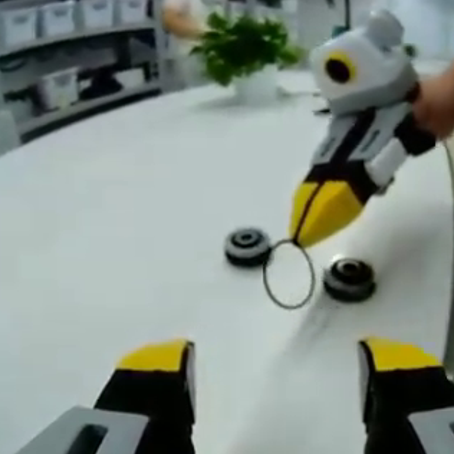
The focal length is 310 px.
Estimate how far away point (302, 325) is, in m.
0.212
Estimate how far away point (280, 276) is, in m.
0.260
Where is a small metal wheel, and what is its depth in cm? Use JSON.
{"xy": [249, 246], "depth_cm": 27.1}
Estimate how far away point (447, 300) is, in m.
0.218
